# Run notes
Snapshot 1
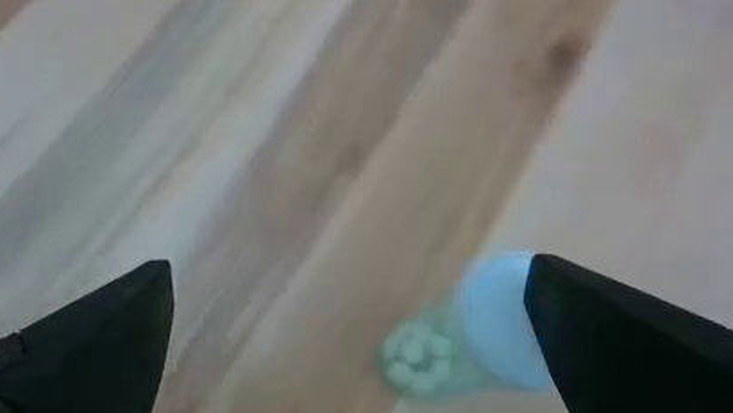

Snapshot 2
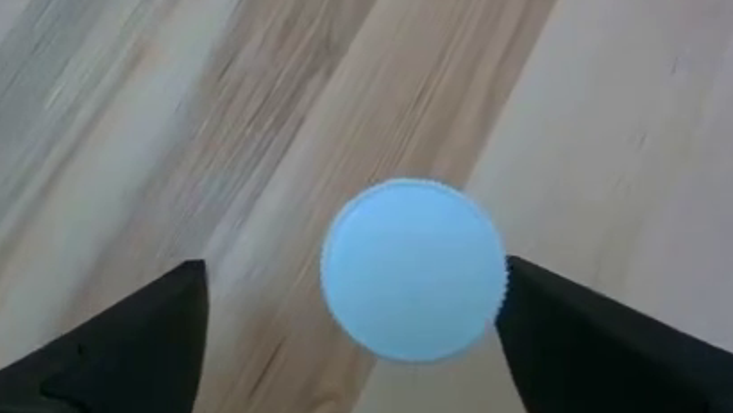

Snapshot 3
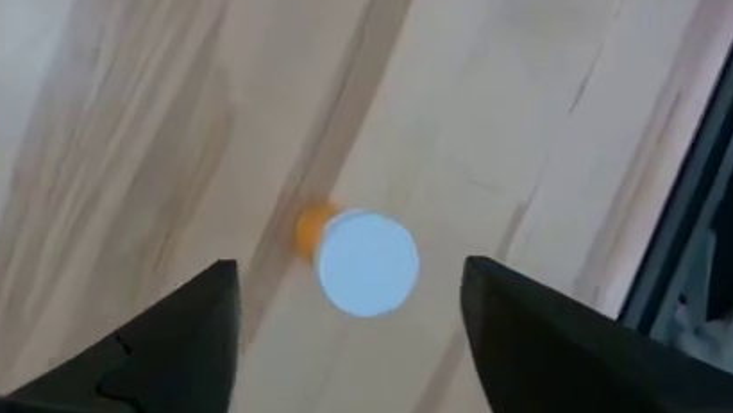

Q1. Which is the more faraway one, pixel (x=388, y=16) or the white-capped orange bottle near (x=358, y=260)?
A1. pixel (x=388, y=16)

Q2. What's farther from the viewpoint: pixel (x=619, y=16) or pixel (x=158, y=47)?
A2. pixel (x=619, y=16)

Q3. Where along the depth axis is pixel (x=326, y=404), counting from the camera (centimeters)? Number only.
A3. 21.6

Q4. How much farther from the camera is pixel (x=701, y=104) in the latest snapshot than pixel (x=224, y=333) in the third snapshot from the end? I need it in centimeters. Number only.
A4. 7.7

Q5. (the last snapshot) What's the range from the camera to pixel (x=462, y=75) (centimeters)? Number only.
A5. 21.5

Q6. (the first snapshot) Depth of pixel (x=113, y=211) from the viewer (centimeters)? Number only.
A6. 17.1

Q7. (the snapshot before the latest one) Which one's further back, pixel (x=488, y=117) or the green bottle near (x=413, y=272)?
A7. pixel (x=488, y=117)

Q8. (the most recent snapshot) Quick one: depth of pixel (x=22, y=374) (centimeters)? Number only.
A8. 18.6

